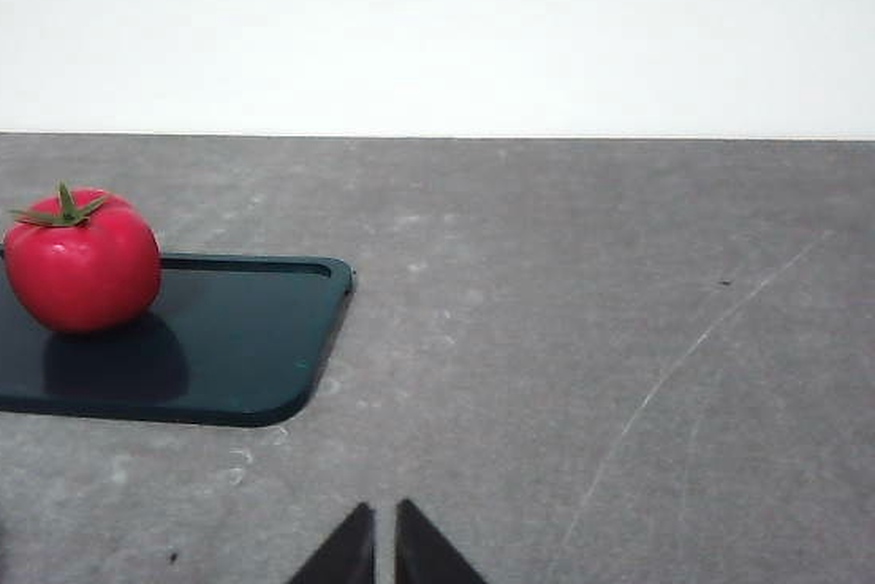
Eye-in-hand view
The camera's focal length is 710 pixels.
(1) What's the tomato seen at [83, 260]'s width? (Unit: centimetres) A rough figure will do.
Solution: 8 centimetres
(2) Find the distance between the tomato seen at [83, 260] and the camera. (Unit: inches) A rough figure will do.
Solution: 14 inches
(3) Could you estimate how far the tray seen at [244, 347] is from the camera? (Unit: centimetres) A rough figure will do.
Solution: 38 centimetres
